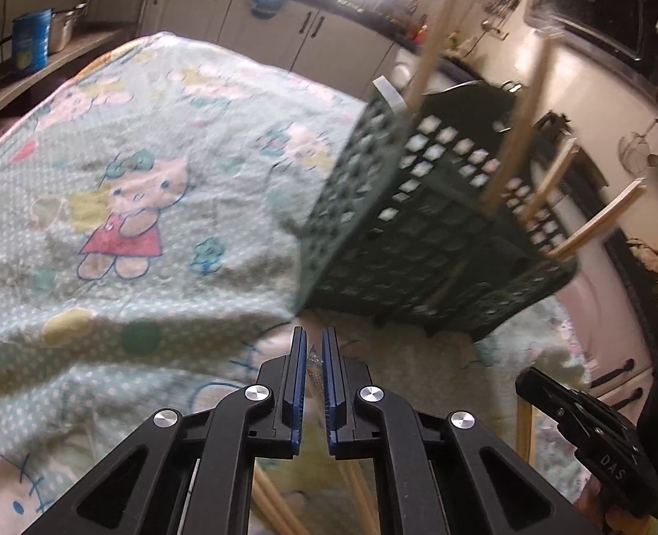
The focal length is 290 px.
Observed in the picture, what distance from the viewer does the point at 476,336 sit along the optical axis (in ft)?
0.757

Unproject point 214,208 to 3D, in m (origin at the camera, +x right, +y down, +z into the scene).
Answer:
(-0.077, -0.040, 0.186)

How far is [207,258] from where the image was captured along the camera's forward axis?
0.530 feet

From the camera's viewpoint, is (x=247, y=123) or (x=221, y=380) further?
(x=247, y=123)

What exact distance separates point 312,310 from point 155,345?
0.305ft

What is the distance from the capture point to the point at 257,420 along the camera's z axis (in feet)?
0.224

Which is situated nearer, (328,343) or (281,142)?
(328,343)

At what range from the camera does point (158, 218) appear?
0.161 m

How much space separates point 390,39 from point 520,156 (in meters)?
1.525

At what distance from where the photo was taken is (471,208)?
4.57 inches

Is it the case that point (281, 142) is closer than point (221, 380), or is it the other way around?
point (221, 380)

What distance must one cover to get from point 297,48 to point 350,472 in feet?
5.145

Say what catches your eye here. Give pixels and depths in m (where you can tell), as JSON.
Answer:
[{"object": "cartoon-cat tablecloth", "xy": [123, 178], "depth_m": 0.163}, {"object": "wrapped chopstick", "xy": [314, 368]}, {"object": "green utensil basket", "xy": [413, 216], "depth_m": 0.120}]

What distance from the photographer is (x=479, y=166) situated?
0.579 ft

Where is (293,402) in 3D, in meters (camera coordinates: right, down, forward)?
(-0.010, 0.038, 0.075)

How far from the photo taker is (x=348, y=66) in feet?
4.108

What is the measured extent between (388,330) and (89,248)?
0.197 meters

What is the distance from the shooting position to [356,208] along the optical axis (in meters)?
0.128
